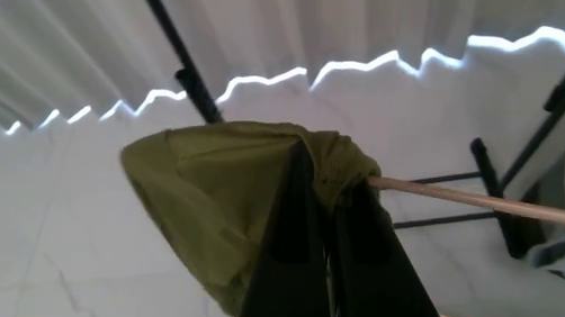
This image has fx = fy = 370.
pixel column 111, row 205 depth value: 1.4 metres
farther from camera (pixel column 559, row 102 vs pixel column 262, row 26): pixel column 262, row 26
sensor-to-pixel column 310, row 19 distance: 1.3 metres
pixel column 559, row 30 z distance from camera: 1.4 metres
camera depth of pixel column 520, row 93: 1.3 metres
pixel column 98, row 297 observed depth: 1.2 metres
